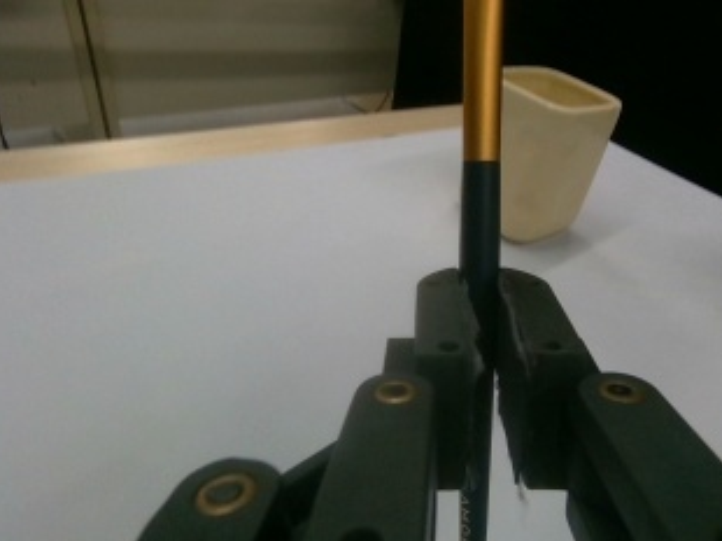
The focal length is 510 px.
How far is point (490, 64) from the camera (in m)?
0.08
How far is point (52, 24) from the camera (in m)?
1.15
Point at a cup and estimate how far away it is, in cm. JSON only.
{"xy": [560, 110], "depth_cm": 32.8}
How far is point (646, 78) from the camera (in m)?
0.94
